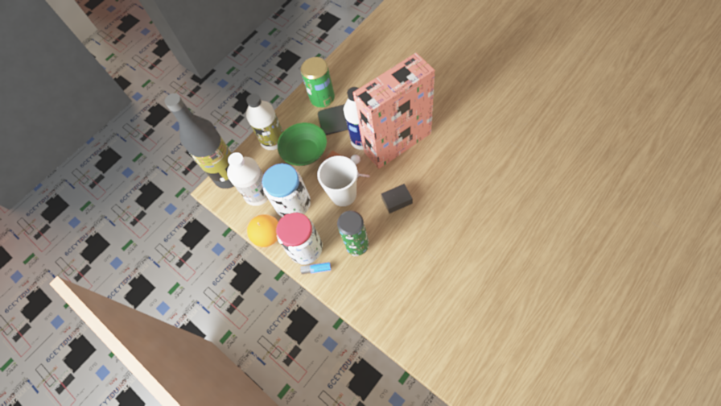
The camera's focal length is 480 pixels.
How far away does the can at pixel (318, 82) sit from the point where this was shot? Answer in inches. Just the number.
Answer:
44.9
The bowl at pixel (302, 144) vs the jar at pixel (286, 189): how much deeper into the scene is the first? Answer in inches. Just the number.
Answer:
7.4
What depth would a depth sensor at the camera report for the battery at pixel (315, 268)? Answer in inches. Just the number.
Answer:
40.5
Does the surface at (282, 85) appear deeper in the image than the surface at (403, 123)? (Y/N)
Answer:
Y.
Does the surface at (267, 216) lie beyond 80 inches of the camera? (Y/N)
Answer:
N.
